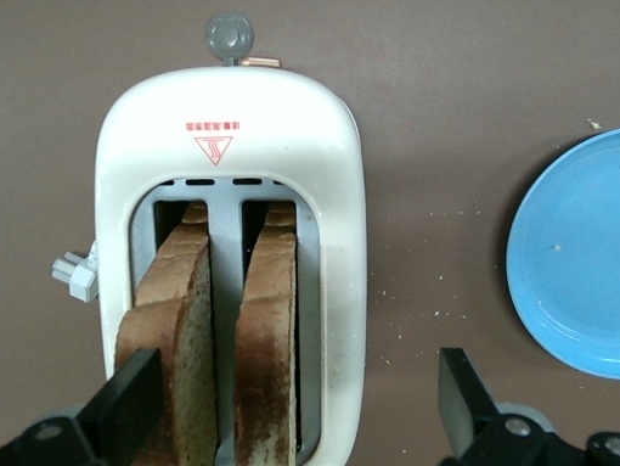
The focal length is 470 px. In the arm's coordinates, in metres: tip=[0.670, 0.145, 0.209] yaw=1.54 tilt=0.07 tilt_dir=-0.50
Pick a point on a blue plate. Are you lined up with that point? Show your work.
Blue plate: pixel (612, 241)
Spot straight below the gripper: (304, 340)
Offset right in the image ≈ 0.227 m
Offset up in the image ≈ -0.021 m (as if seen from straight overhead; perspective puts the point's pixel above the landing spot)
Image right, in the arm's axes = (cos(yaw), sin(yaw)) = (cos(1.54), sin(1.54)) = (0.031, 1.000)
Image up, in the arm's axes = (-sin(yaw), cos(yaw)) = (-1.000, 0.031)
Move = offset right × image right + offset up × image up = 0.227 × (0.031, 1.000) + (-0.021) × (-1.000, 0.031) = (0.028, 0.226) m
Goal = tip + move = (0.670, 0.145) + (0.028, 0.226) = (0.698, 0.371) m
Length of the move = √(0.028² + 0.226²) = 0.228 m
Lined up (within 0.02 m)? 0.228 ≥ 0.02, so no
